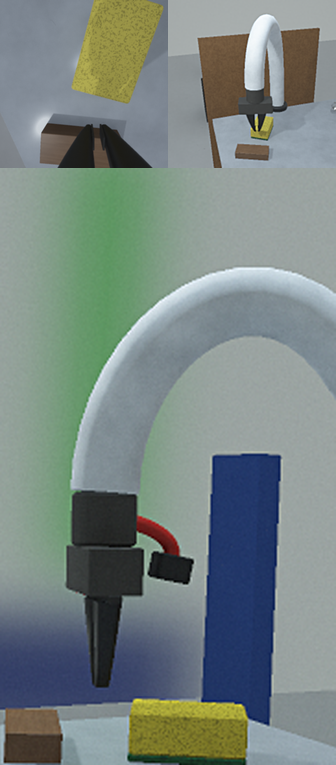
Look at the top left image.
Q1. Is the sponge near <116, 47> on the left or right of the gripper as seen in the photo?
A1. Right.

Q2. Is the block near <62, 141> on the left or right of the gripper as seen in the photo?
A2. Left.

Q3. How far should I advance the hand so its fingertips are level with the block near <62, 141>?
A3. ~30 millimeters.

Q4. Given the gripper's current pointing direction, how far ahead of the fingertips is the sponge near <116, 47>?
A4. ~17 millimeters.

